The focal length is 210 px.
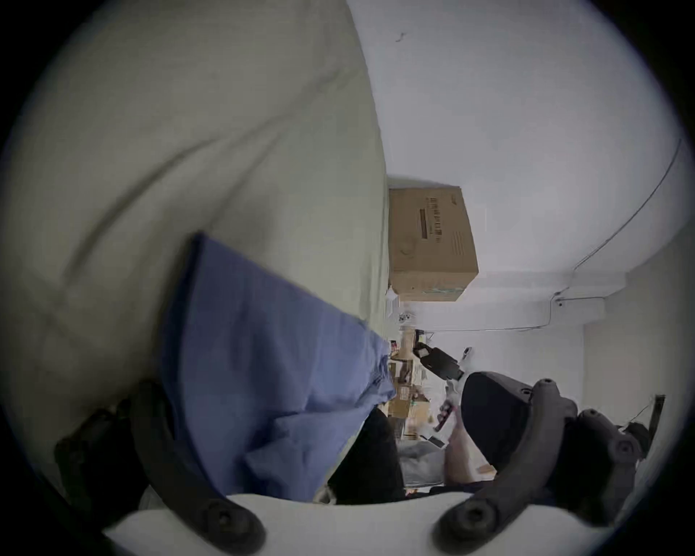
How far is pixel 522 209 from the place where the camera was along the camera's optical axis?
1.114 m

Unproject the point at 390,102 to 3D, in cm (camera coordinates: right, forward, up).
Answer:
(19.5, 69.6, 80.5)

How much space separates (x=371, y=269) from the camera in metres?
0.472

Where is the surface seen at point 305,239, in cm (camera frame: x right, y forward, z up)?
(-3.3, 15.7, 3.1)

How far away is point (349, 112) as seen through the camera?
10.58 inches

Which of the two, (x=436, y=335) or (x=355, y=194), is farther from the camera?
(x=436, y=335)

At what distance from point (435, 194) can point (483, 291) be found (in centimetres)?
200.8

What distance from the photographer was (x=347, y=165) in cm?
26.8

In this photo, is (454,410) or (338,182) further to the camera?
(454,410)

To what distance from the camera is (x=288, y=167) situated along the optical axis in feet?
0.410

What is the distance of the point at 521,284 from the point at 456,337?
140.8 centimetres

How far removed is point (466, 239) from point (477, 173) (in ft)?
1.452

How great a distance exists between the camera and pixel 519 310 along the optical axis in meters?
2.833

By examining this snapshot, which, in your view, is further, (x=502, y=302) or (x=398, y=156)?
(x=502, y=302)

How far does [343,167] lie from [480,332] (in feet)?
12.400

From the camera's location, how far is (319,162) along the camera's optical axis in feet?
0.575

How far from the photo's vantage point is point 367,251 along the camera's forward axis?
0.427 m

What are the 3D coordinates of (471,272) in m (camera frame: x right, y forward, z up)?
(0.632, 0.933, 0.032)

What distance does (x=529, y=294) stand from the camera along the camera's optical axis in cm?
240.2

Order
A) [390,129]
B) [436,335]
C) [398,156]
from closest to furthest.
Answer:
[390,129]
[398,156]
[436,335]

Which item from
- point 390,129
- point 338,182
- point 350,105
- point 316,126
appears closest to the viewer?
point 316,126

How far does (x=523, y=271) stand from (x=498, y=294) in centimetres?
65.0

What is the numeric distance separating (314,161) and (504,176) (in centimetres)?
136.3
